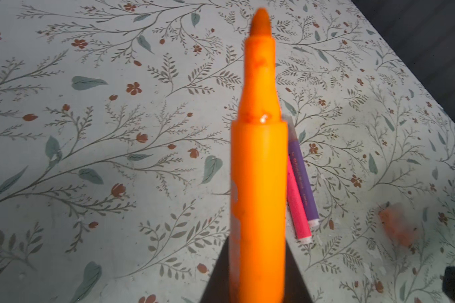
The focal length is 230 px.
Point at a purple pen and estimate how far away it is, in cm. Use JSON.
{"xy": [297, 161], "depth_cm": 28.7}
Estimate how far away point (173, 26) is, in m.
0.331
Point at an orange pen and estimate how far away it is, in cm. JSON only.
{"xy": [252, 293], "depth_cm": 5.3}
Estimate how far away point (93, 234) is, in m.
0.186
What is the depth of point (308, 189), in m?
0.270
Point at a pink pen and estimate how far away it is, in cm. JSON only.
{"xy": [303, 233], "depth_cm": 24.4}
